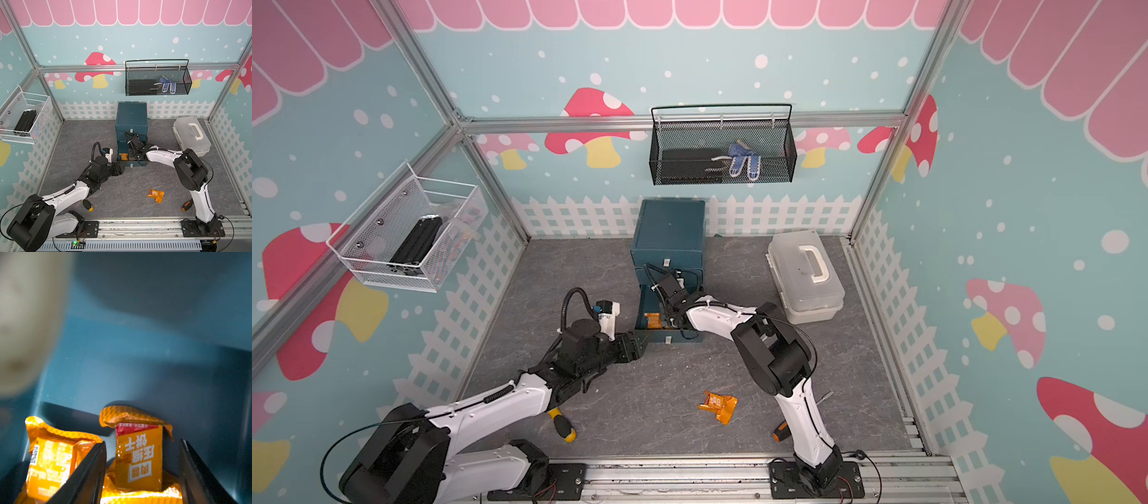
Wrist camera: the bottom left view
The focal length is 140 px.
What is the vertical displacement of the orange cookie packet at pixel x=138, y=459 from the gripper axis in the gripper's own frame, in mm? Answer: 4 mm down
Give the depth of the orange cookie packet at pixel x=138, y=459 relative to the camera. (in mm) Answer: 97 mm
